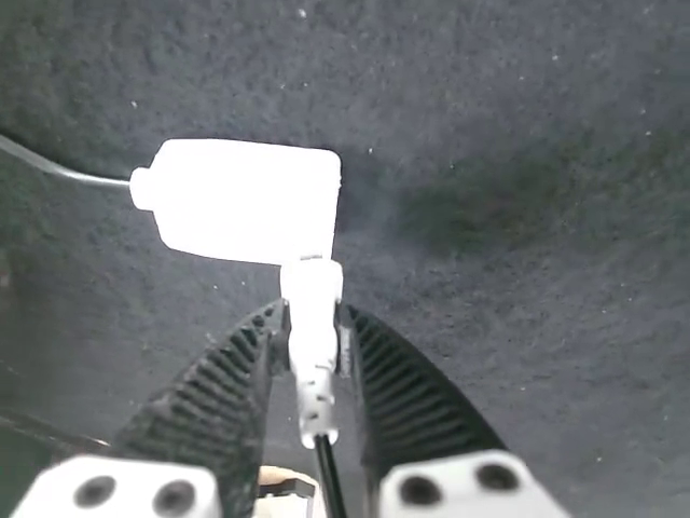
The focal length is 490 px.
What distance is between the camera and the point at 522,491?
0.244 ft

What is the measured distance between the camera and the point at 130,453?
81 mm

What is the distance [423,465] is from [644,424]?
0.162 meters

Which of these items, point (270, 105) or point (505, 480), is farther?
point (270, 105)

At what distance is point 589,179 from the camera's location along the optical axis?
0.132 meters

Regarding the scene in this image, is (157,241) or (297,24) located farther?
(157,241)

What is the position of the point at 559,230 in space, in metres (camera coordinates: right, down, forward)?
(0.064, -0.006, 0.143)

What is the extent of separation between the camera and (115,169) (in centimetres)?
14.7

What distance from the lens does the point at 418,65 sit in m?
0.118

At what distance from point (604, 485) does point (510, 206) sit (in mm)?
164

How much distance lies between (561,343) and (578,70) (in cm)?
9.5

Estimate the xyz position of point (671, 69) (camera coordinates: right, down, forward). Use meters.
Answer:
(0.076, -0.042, 0.113)

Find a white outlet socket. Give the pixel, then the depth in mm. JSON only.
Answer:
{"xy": [244, 201], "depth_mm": 131}

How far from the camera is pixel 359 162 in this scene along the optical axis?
13.6cm

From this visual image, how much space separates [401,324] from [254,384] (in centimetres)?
8.4

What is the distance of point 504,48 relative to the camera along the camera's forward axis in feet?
0.373

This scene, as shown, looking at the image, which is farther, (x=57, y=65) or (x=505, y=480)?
(x=57, y=65)

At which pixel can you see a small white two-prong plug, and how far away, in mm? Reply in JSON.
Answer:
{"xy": [312, 324], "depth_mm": 125}

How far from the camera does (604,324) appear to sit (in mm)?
163
